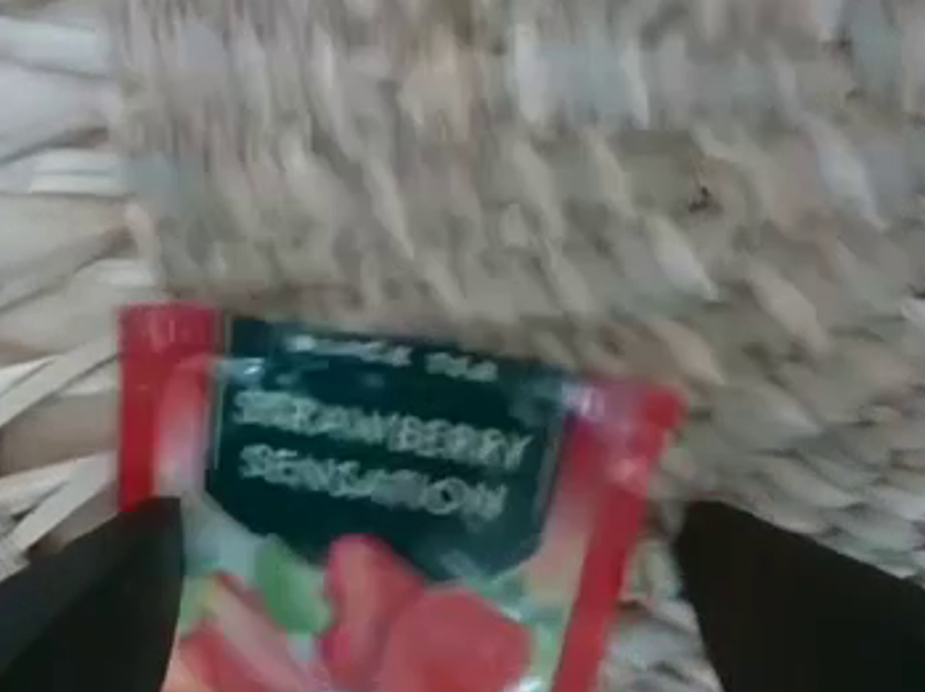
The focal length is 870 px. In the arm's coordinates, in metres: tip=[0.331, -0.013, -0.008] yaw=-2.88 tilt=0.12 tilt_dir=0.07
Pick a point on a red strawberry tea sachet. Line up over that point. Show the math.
Red strawberry tea sachet: pixel (406, 475)
Going straight down, the gripper lands at: (437, 525)
Offset right in the image ≈ -0.003 m
Offset up in the image ≈ 0.010 m
Image right, in the arm's axes = (cos(yaw), sin(yaw)) = (cos(-2.88), sin(-2.88)) = (-0.966, -0.259)
Image up, in the arm's axes = (-sin(yaw), cos(yaw)) = (0.259, -0.966)
Move = offset right * image right + offset up * image up = -0.003 * (-0.966, -0.259) + 0.010 * (0.259, -0.966) = (0.005, -0.009) m
Target = tip + move = (0.331, -0.013) + (0.005, -0.009) = (0.336, -0.022) m
Distance to move = sqrt(0.005^2 + (-0.009)^2) = 0.010 m
Lined up before the move (within 0.02 m)? 0.010 < 0.02, so yes
